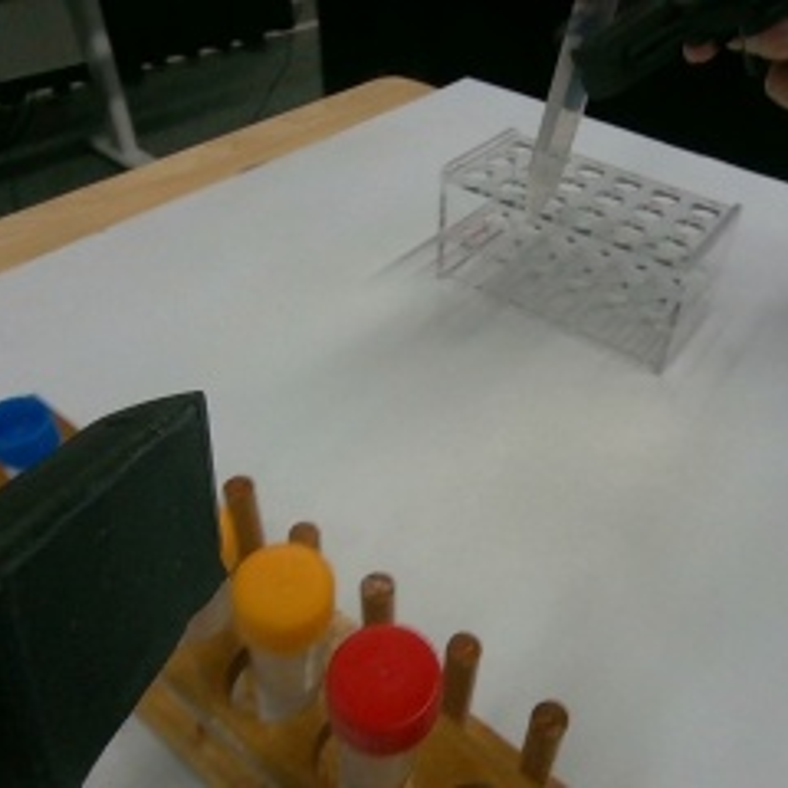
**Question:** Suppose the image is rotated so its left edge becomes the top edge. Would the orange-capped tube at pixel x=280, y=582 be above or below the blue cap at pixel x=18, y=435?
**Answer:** Below.

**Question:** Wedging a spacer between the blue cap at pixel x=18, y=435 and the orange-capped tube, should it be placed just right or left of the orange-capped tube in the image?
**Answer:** Left.

